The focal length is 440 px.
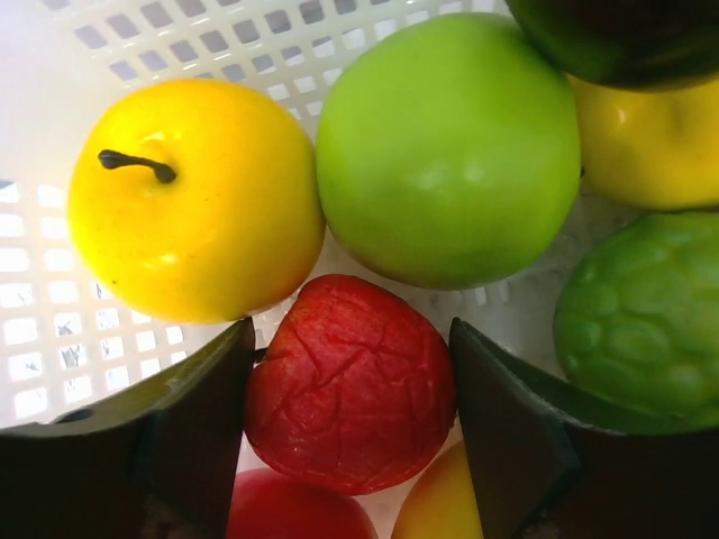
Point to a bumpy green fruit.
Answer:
[646, 314]

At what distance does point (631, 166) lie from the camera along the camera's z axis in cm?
12.8

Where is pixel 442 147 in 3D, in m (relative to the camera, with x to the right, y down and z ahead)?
(0.020, -0.029, 0.104)

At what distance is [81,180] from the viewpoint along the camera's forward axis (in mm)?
123

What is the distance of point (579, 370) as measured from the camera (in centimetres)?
13.0

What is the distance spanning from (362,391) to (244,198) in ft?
0.20

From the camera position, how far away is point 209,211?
0.383 feet

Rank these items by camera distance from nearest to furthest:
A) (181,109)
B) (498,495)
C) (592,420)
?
(592,420) → (498,495) → (181,109)

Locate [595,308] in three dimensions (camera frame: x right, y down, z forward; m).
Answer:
(0.070, 0.011, 0.127)

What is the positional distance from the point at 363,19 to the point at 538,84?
0.06 m

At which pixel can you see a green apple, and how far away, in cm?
(449,146), 10.3 cm

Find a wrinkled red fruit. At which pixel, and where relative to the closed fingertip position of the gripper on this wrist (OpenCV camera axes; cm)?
(348, 387), offset (0.0, 0.9, -3.8)

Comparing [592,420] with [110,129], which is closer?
[592,420]

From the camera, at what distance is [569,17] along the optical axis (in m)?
0.09

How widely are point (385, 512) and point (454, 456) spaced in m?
0.05

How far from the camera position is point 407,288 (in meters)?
0.18

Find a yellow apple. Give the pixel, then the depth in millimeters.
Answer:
[191, 213], 116 millimeters

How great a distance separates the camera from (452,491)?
4.90 inches

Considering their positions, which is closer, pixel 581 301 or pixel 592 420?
pixel 592 420

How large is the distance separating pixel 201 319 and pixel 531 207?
0.10m

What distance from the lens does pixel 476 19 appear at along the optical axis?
0.367 ft
